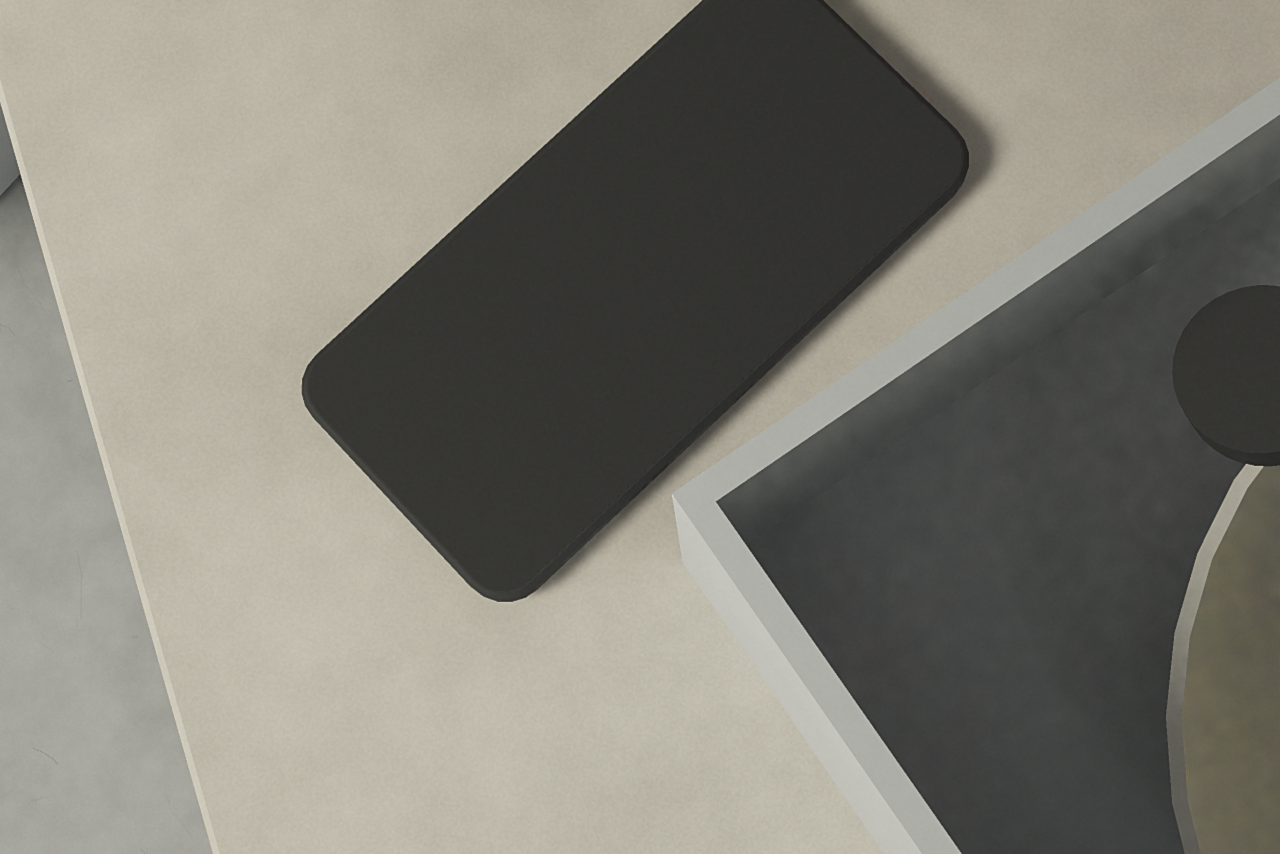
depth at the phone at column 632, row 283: 0.456 meters
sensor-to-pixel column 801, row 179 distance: 0.459 meters
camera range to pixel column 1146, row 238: 0.391 meters
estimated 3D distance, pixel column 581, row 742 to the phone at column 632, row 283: 0.108 meters
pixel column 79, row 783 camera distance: 1.349 meters
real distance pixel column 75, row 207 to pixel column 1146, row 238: 0.254 meters
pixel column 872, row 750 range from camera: 0.326 meters
